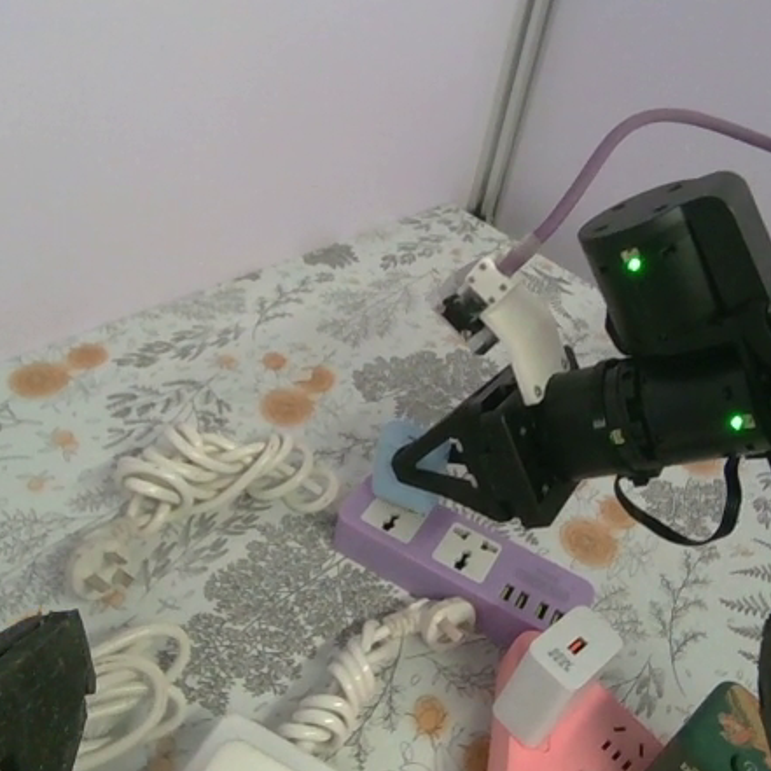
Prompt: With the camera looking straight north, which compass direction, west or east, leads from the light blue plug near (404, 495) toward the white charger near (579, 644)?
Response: east

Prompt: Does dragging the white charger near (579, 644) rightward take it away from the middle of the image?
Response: yes

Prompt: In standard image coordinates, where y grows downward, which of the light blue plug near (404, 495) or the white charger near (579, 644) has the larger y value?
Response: the white charger

